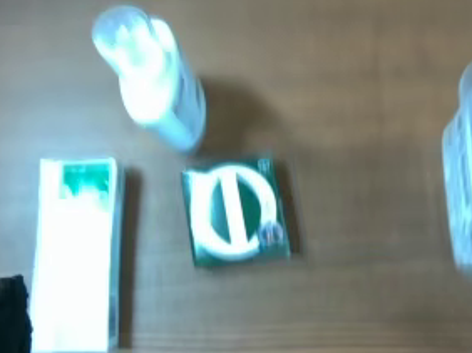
> What's the small green-labelled box at column 238, row 231's width (m)? Just the number.
0.060
> Tell me how far into the scene the small green-labelled box at column 238, row 231 sits, measured from the camera. Measure in m. Just the number.
0.346
